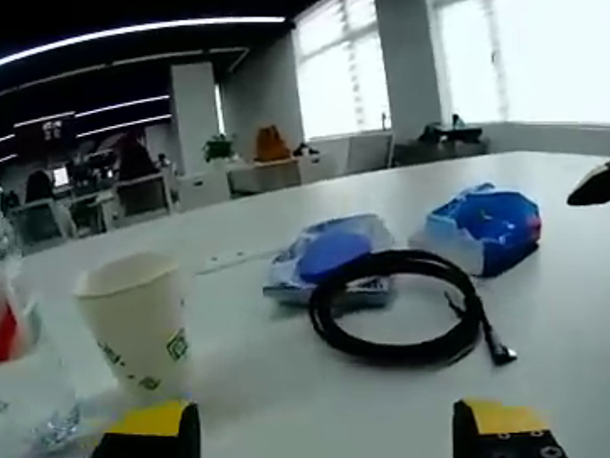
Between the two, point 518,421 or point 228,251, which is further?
point 228,251

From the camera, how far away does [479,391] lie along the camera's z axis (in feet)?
0.533

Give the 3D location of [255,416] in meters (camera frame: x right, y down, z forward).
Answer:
(-0.030, 0.105, 0.179)

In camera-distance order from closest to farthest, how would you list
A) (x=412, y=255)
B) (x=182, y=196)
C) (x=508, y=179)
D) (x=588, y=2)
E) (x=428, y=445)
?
(x=428, y=445) → (x=412, y=255) → (x=508, y=179) → (x=588, y=2) → (x=182, y=196)

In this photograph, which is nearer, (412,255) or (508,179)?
(412,255)

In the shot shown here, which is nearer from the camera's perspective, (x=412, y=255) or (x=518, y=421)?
(x=518, y=421)

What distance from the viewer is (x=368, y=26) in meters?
3.037

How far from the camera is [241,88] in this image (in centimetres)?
527.8

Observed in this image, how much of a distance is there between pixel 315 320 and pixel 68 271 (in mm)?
551

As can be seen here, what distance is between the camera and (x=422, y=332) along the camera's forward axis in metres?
0.232

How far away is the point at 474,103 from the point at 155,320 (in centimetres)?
270.4

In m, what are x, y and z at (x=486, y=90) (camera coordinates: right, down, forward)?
(1.289, -1.023, 2.191)

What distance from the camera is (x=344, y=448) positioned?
0.147m

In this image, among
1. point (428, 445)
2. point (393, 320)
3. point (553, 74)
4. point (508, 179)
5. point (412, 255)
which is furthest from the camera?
point (553, 74)

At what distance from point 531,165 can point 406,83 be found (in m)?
2.128

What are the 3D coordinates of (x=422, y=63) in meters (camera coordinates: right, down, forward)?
(0.924, -1.360, 2.553)

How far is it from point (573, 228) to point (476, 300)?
0.266 meters

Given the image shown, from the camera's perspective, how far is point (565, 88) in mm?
1636

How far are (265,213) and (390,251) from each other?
475mm

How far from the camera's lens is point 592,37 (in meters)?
1.337

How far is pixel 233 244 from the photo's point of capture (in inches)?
21.45

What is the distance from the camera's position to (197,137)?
470.8cm

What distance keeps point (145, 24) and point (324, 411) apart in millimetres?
4283
